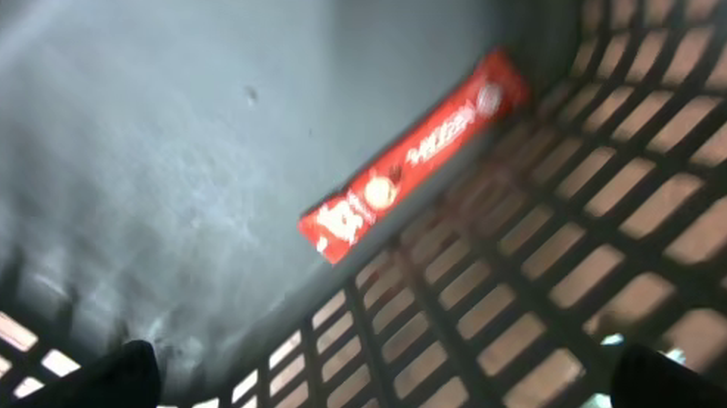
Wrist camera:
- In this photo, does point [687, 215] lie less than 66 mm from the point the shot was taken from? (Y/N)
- N
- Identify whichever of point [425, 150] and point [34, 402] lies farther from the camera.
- point [425, 150]
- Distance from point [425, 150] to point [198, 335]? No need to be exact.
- 181 mm
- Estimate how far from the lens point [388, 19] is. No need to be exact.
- 266 mm
